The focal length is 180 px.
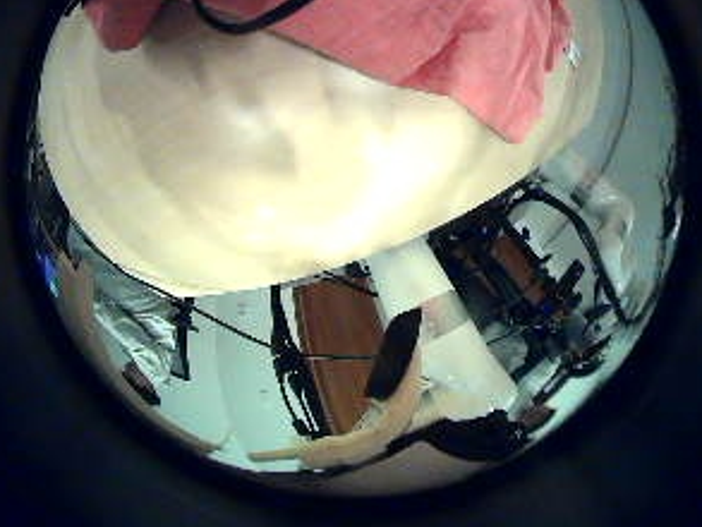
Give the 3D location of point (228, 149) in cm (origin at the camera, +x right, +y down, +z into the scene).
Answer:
(-7.0, -5.3, 7.4)

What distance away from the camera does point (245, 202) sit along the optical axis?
0.112 m

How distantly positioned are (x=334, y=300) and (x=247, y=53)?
1.594 metres

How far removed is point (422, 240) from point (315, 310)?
1.410 meters

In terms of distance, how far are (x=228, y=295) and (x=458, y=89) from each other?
2.092 meters

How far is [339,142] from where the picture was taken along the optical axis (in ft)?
0.284

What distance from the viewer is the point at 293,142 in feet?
0.263

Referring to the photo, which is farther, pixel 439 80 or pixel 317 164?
pixel 317 164

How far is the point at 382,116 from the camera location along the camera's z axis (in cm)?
7.6

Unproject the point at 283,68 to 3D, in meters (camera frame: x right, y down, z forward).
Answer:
(-0.032, -0.078, 0.043)

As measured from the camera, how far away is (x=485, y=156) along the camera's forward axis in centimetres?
13.2

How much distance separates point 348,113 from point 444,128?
0.074 meters

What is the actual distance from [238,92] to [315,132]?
1.81 inches

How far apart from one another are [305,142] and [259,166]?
0.104 feet

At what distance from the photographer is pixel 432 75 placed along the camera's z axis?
0.051 metres

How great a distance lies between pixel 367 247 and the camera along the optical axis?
0.213 metres

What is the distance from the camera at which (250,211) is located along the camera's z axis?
12.1 cm

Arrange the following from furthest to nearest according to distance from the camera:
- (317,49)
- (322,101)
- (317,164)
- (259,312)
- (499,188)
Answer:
(259,312) > (499,188) > (317,164) > (322,101) > (317,49)

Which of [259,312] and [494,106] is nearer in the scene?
[494,106]

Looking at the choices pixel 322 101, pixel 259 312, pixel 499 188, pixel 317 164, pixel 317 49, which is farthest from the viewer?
pixel 259 312

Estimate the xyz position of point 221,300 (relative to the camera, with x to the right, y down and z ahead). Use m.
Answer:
(-1.222, 0.499, 1.681)

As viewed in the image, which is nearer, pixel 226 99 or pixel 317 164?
pixel 226 99

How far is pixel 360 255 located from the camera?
0.224 metres
